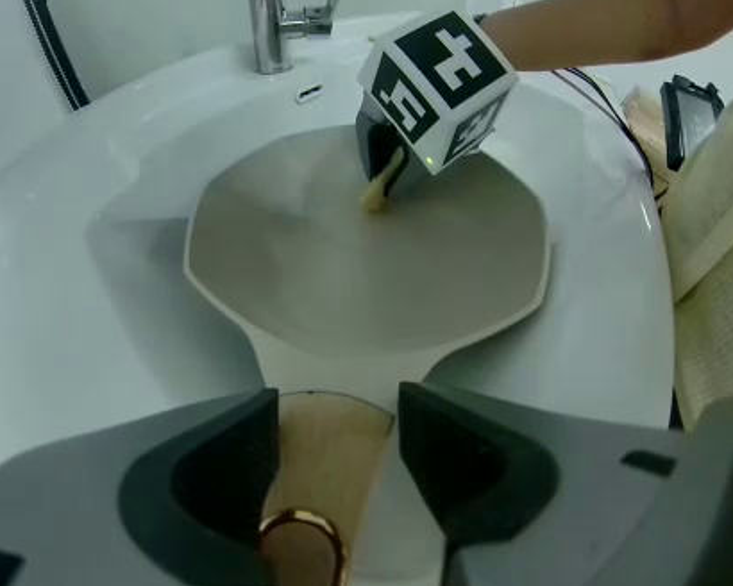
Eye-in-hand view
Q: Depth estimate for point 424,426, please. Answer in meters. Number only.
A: 0.083
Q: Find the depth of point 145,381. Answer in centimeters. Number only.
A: 10.9
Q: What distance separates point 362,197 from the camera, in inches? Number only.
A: 12.3
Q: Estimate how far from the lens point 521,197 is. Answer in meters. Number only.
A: 0.218
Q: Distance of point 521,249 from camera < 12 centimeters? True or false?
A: false
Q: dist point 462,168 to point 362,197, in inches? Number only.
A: 4.7
